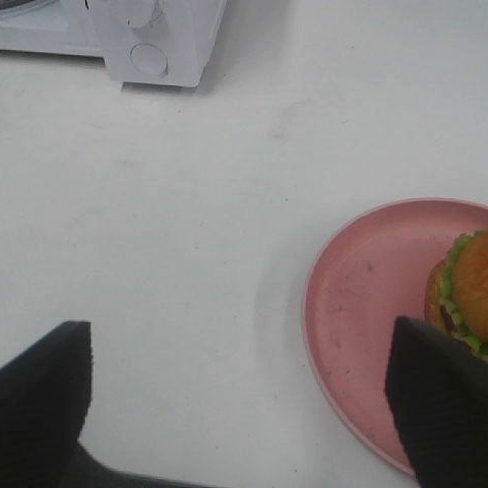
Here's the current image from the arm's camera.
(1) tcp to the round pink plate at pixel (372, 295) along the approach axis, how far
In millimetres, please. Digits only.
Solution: 231
